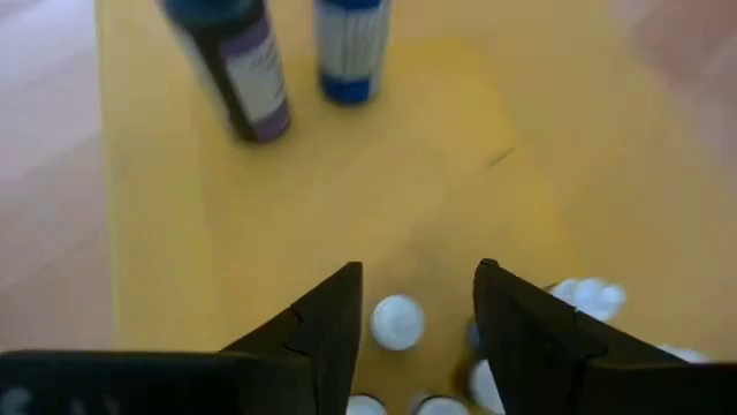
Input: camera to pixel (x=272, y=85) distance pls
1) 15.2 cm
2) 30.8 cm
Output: 1)
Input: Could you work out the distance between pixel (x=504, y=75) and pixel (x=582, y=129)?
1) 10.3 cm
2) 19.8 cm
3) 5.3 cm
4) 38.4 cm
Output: 3)
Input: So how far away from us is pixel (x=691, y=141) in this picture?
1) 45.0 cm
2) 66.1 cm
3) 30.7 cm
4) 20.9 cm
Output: 4)
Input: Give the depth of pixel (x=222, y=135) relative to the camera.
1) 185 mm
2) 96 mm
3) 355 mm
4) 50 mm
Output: 1)
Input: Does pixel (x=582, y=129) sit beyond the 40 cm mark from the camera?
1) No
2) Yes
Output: 1)
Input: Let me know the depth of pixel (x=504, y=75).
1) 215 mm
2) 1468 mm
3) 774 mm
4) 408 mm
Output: 1)
